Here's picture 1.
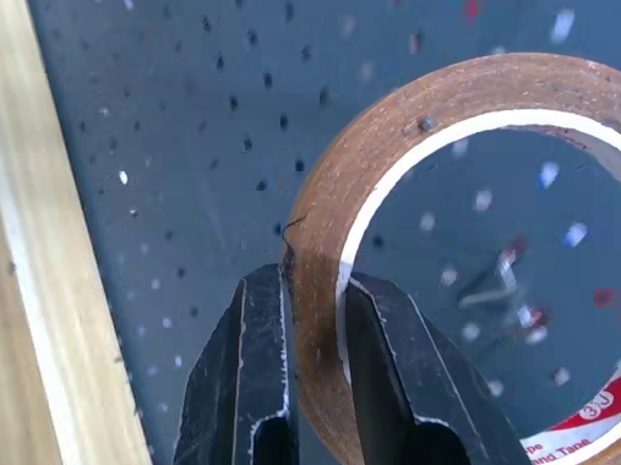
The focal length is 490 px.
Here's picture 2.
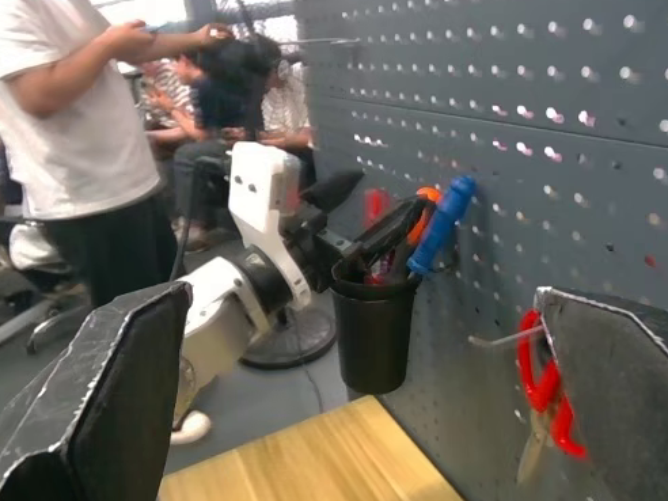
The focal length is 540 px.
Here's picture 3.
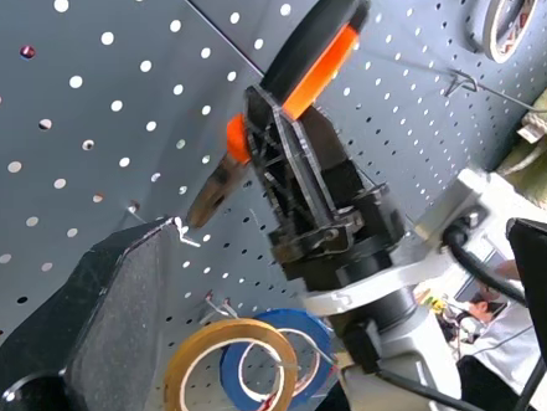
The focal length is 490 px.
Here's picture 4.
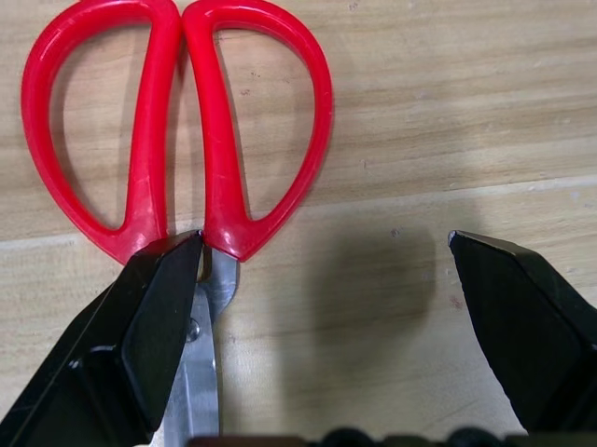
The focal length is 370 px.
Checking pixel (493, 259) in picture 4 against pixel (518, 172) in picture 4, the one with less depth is pixel (493, 259) in picture 4.
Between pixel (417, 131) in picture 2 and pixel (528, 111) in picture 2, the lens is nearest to pixel (528, 111) in picture 2.
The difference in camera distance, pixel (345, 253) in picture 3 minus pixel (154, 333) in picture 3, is 5.2 inches.
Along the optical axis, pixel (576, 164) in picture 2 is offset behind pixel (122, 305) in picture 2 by 9.0 inches.
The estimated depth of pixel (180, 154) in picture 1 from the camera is 10.7 inches.
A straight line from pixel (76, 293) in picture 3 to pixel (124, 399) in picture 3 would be 0.7 inches long.
